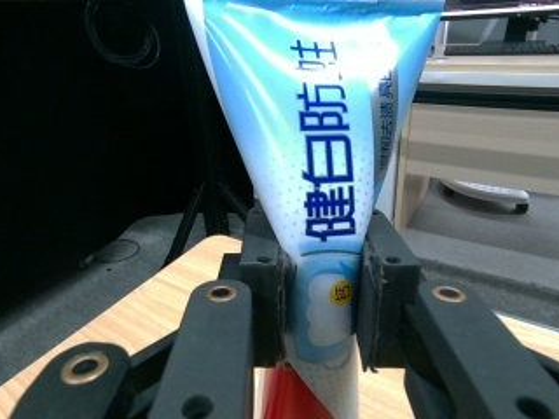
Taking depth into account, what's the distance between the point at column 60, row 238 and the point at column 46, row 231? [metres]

about 0.063 metres

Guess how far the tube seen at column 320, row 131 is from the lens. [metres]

about 0.078 metres

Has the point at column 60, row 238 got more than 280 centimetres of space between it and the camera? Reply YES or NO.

NO

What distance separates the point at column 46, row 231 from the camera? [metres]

about 1.318 metres

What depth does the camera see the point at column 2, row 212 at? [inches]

about 46.7 inches

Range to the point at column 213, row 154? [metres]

about 1.533 metres

